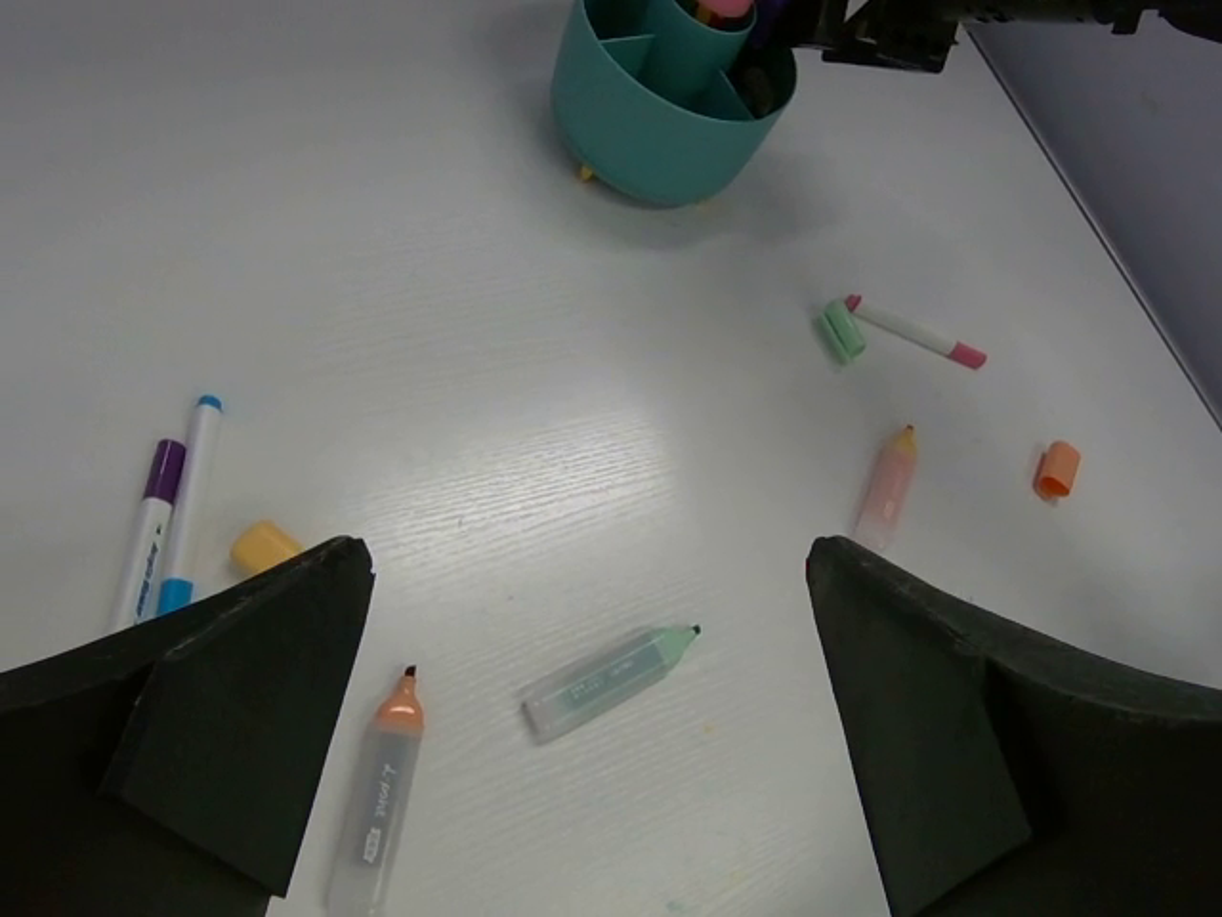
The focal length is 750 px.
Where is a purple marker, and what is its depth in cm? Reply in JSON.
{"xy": [142, 568], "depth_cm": 32.6}
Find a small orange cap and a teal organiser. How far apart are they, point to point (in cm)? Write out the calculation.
Small orange cap: pixel (1058, 467), depth ≈ 54.5 cm
Teal organiser: pixel (655, 86), depth ≈ 46.6 cm
Gap across the image ≈ 38.4 cm
Depth gap = 54.5 − 46.6 = 7.9 cm
Straight-line distance = √(gap across the image² + depth gap²) = √(38.4² + 7.9²) = 39.2 cm
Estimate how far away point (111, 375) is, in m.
0.355
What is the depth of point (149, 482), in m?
0.340
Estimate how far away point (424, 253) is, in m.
0.442
